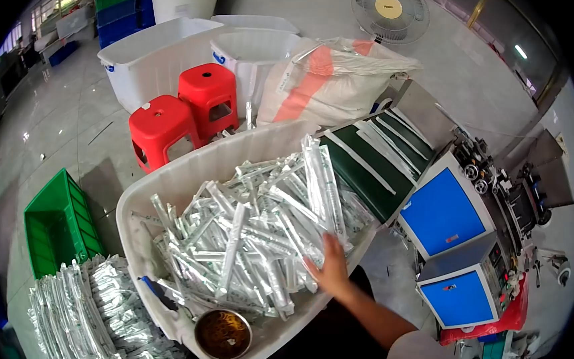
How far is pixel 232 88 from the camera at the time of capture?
3.070 ft

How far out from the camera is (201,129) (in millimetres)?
979

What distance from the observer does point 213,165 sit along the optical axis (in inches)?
24.18

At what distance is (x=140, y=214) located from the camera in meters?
0.440

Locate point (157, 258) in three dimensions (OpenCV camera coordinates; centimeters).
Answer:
(-38.8, 23.0, 49.2)

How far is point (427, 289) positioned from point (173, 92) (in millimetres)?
1822

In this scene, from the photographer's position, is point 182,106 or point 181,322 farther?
point 182,106

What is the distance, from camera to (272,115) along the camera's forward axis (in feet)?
3.082

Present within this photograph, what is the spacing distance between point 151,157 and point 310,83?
687 millimetres

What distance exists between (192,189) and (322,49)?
60.6 cm

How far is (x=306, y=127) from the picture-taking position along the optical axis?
745mm

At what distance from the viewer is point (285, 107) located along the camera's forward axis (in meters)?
0.869

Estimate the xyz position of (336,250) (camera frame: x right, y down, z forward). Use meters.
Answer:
(0.105, 0.148, 0.406)

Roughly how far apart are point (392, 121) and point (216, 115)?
105.7cm

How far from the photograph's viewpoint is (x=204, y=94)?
83.7 cm

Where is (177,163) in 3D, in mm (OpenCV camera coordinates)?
(-292, -46, 492)

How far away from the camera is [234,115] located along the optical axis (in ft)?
3.584

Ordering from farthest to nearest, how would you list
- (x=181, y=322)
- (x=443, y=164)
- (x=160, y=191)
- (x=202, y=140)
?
(x=202, y=140)
(x=443, y=164)
(x=160, y=191)
(x=181, y=322)

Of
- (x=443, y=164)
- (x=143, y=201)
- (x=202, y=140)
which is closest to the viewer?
(x=143, y=201)

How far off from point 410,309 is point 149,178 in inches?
53.10

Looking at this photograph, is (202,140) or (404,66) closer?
(404,66)

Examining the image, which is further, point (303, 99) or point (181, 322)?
point (303, 99)

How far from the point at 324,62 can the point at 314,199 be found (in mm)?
429
